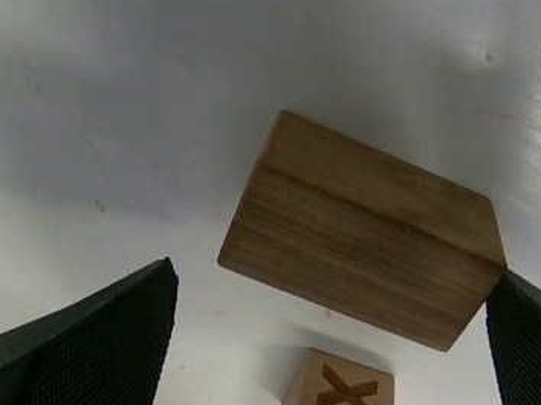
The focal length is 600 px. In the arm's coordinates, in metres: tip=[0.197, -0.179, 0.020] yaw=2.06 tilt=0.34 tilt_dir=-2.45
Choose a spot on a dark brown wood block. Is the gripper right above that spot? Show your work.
Dark brown wood block: pixel (343, 226)
Going straight down, the gripper lands at: (328, 275)
Error right in the picture ≈ 0.005 m
Error up in the picture ≈ 0.021 m
Picture right, in the arm's axes = (cos(yaw), sin(yaw)) = (cos(2.06), sin(2.06)) = (-0.470, 0.883)
Picture up, in the arm's axes = (-sin(yaw), cos(yaw)) = (-0.883, -0.470)
Move = error right × picture right + error up × picture up = 0.005 × (-0.470, 0.883) + 0.021 × (-0.883, -0.470) = (-0.021, -0.005) m
Goal = tip + move = (0.197, -0.179) + (-0.021, -0.005) = (0.176, -0.184) m
Length of the move = √((-0.021)² + (-0.005)²) = 0.022 m
Lined up (within 0.02 m)? 0.022 ≥ 0.02, so no
